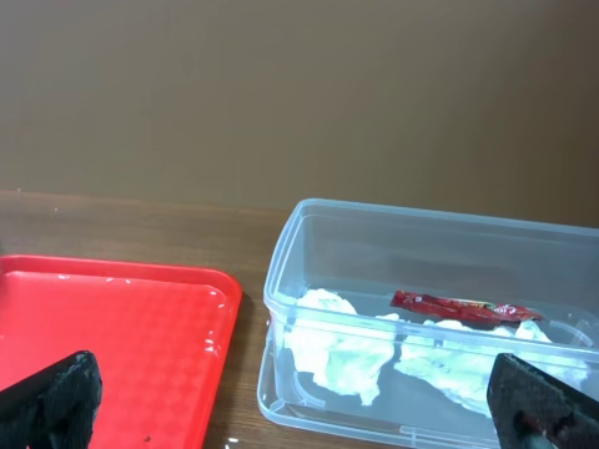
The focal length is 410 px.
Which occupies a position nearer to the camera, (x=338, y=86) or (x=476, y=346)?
(x=476, y=346)

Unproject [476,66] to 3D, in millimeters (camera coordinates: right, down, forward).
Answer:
(228, -205, 524)

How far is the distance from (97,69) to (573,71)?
63.6 cm

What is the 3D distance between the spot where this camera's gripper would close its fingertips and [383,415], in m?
0.239

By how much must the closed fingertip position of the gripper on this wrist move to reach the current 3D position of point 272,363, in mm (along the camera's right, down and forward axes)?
(-21, 82, 243)

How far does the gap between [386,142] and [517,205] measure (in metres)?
0.219

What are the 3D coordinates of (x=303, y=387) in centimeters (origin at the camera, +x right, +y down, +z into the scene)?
(0.3, 12.7, 31.5)

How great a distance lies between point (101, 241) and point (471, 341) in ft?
1.479

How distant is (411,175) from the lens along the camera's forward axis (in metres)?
0.594

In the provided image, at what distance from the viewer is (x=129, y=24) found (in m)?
0.533

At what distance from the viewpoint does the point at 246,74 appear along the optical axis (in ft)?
1.807

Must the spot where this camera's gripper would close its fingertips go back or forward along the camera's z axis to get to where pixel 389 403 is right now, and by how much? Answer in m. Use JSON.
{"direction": "forward", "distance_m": 0.213}

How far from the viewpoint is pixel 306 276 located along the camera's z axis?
17.62 inches

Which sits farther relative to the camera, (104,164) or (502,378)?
(104,164)

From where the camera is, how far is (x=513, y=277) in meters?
0.408

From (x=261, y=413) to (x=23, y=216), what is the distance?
0.476 meters

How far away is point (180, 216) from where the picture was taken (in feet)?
1.949

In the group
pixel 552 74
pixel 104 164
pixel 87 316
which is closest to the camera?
pixel 87 316

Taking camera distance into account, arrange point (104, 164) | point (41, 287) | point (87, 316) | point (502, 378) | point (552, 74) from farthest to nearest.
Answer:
point (104, 164), point (552, 74), point (41, 287), point (87, 316), point (502, 378)

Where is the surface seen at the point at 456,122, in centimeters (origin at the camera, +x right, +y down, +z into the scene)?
(21.5, -14.0, 55.7)

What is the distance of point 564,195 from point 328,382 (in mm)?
487

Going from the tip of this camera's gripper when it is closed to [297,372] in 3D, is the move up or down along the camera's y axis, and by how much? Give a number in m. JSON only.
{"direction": "down", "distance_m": 0.084}

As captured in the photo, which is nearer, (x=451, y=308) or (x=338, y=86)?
(x=451, y=308)

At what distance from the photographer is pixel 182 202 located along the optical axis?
64.1cm

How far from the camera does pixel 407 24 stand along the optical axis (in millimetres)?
508

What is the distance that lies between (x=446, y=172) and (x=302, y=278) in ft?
0.955

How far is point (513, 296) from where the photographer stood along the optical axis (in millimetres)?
424
